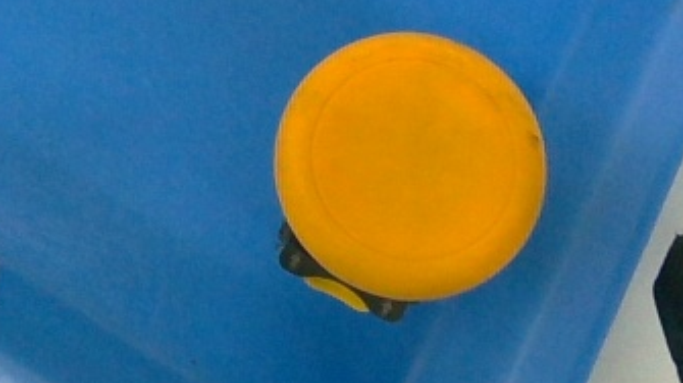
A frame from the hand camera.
### If I'm looking through this camera, how far away is the yellow cap at (410, 161) (mm)?
~115 mm

### What's the yellow cap at (410, 161)'s width (mm)?
~39 mm

